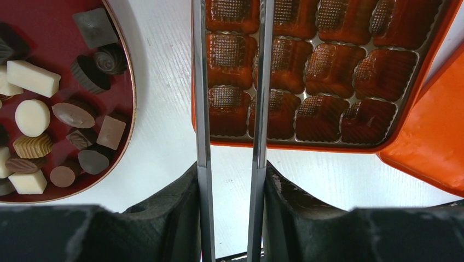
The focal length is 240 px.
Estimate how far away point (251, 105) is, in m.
0.208
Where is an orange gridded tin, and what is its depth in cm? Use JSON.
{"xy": [355, 46], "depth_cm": 18.3}
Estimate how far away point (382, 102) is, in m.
0.209
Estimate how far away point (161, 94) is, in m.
0.242
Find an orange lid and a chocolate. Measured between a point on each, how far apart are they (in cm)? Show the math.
Orange lid: at (424, 153), depth ≈ 28.6 cm
Chocolate: at (91, 77), depth ≈ 20.6 cm
Gap in the image plane ≈ 36.5 cm
Depth gap = 28.6 − 20.6 = 8.0 cm
Total distance = √(gap in the image plane² + depth gap²) = √(36.5² + 8.0²) = 37.4 cm
